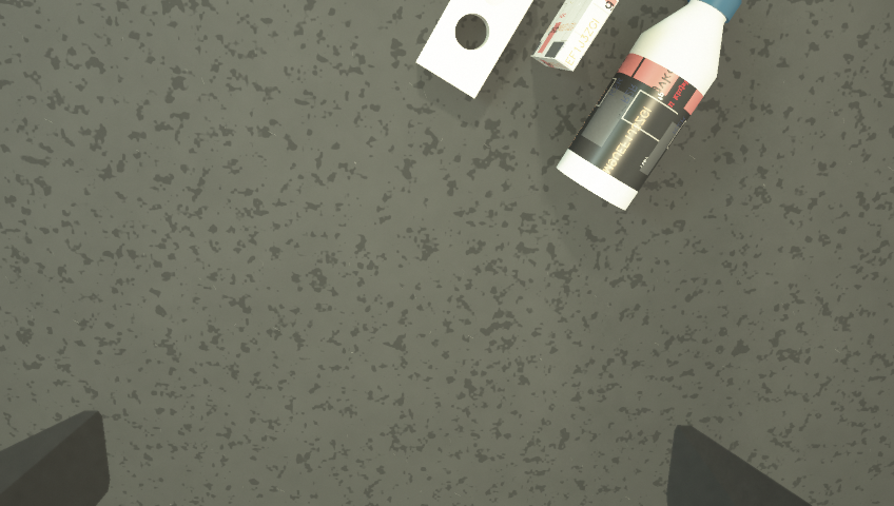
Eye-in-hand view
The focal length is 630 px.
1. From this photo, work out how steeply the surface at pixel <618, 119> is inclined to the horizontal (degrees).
39 deg
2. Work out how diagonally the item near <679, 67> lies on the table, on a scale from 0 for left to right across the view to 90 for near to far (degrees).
60 deg
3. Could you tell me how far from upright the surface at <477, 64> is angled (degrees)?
90 deg
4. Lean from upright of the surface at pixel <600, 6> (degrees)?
90 deg
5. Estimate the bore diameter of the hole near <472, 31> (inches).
0.9 inches
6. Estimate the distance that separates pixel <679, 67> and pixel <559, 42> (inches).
3.1 inches
